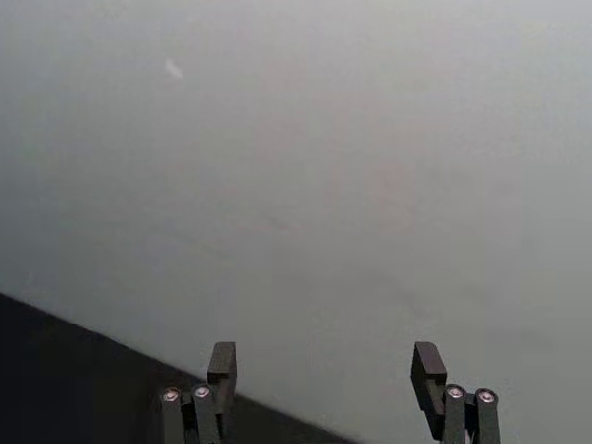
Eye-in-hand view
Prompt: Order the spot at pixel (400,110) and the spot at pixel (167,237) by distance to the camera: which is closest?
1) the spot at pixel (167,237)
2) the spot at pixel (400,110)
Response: 2

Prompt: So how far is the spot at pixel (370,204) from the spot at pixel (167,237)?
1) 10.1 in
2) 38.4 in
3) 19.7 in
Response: 1

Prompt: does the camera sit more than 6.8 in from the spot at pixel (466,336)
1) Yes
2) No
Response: 1

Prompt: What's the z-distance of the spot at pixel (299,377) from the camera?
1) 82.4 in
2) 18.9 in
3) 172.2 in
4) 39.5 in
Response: 2

